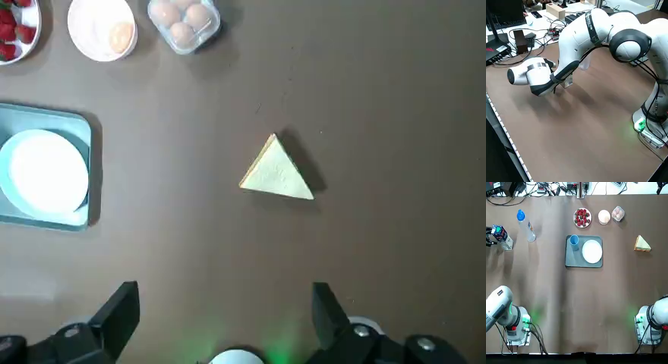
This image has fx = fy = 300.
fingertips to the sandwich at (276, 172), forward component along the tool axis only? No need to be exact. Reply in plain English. Measured along the approach axis, the fingertips are short of the sandwich at (276, 172) by 16 in.
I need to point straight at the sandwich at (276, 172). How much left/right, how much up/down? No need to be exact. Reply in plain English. Relative to where the gripper currently aims, the sandwich at (276, 172) lies 3 in to the right and 1 in up.
